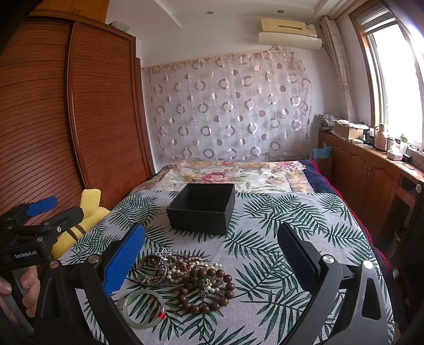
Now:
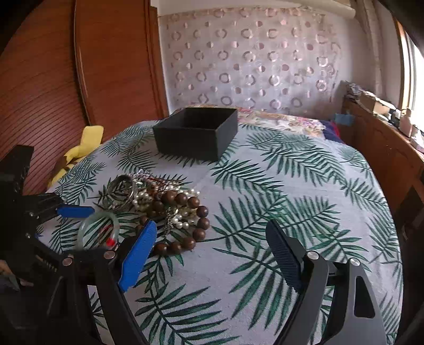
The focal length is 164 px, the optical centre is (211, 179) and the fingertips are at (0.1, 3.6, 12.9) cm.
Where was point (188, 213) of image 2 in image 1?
[216, 281]
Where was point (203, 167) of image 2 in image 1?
[215, 241]
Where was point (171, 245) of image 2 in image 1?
[211, 305]
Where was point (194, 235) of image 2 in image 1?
[226, 295]
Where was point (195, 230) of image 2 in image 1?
[226, 292]
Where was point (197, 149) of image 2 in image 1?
[208, 227]
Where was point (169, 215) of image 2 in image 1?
[204, 285]
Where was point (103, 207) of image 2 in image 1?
[136, 282]
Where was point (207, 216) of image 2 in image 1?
[231, 281]
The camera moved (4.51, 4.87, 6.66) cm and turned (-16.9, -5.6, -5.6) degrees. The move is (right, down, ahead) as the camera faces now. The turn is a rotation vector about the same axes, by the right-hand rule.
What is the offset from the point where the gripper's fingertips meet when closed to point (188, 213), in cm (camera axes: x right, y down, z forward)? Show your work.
In image 1: (216, 281)
Lens distortion: significant, but it mostly cancels in the depth
Without the rotation = (216, 281) rotated by (16.9, 5.6, 5.6) degrees = (224, 224)
Parallax in x = 224 - 188 = 36 px
Pixels from centre = 224 - 211 = 13 px
Depth = (focal length · move right - pixels from centre · move ahead) / parallax = (164 · 4.51 - 13 · 6.66) / 36 = (739.64 - 86.58) / 36 = 653.06 / 36 = 18.1 cm
Right of the camera ≈ -2.6 cm
Down from the camera ≈ 3.9 cm
Offset = (right, down, depth) - fingertips = (-2.6, 3.9, 18.1) - (0.1, 3.6, 12.9) = (-2.7, 0.3, 5.2) cm
Is that point where the fingertips would close? no
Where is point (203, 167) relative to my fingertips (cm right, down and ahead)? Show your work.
In image 1: (215, 241)
Lens distortion: small
Without the rotation = (215, 241) rotated by (16.9, 5.6, 5.6) degrees = (227, 191)
Parallax in x = 227 - 203 = 24 px
Pixels from centre = 227 - 211 = 16 px
Depth = (focal length · move right - pixels from centre · move ahead) / parallax = (164 · 4.51 - 16 · 6.66) / 24 = (739.64 - 106.56) / 24 = 633.08 / 24 = 26.4 cm
Right of the camera = (x - centre x) · depth / focal length = (203 - 211) · 26.4 / 164 = -1.3 cm
Down from the camera = (y - centre y) · depth / focal length = (167 - 179) · 26.4 / 164 = -1.9 cm
Offset = (right, down, depth) - fingertips = (-1.3, -1.9, 26.4) - (0.1, 3.6, 12.9) = (-1.4, -5.5, 13.5) cm
Is that point where the fingertips would close? no
